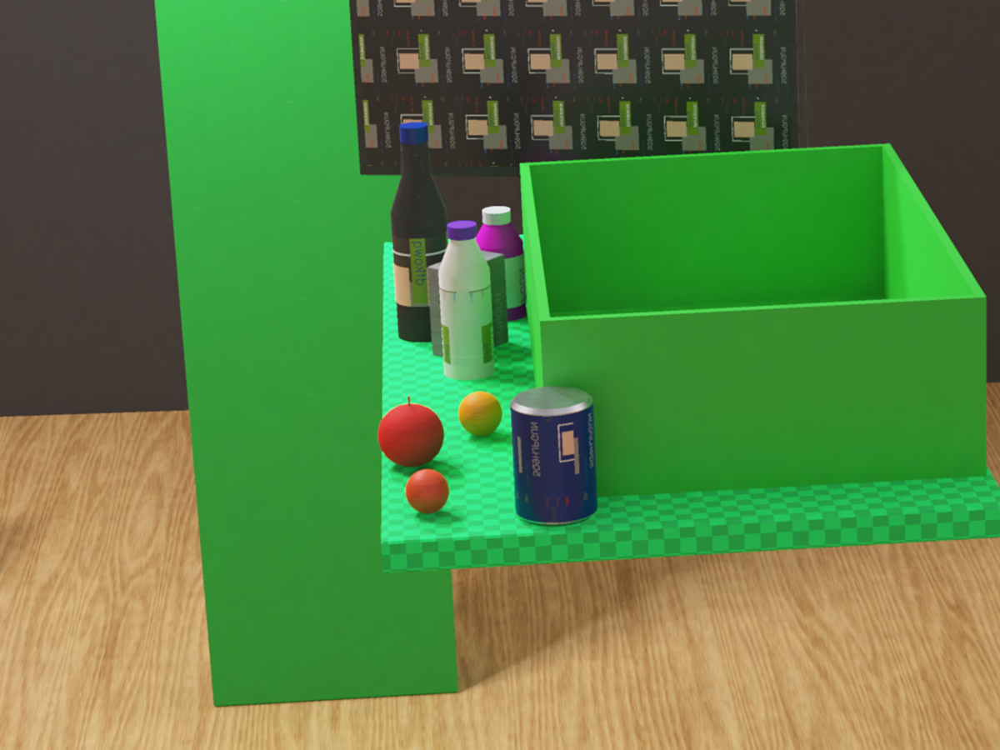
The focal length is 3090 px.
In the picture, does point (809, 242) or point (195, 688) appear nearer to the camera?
point (809, 242)

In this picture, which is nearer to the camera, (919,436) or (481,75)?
(919,436)

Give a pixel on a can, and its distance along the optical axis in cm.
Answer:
[553, 456], 271.9 cm

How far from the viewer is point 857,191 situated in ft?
10.961

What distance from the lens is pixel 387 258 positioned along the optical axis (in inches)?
143.02

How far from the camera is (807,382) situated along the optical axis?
109.59 inches

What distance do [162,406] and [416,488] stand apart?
3.202 metres

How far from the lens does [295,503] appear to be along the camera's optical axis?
446.3 cm

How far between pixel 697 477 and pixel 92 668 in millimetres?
2105

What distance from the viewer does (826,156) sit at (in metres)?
3.329

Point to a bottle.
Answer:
[416, 233]

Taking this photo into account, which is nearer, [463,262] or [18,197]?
[463,262]

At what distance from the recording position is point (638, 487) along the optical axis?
281.0cm

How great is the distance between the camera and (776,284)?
337.0 centimetres

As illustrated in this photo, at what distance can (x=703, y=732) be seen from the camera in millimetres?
4389

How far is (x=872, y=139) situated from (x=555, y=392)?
3.056 m

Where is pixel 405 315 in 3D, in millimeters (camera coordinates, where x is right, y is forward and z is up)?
(-101, 3299, 64)

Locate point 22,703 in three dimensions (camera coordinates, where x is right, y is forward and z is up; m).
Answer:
(-0.712, 4.606, -0.490)

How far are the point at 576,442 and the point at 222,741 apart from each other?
184.1 centimetres
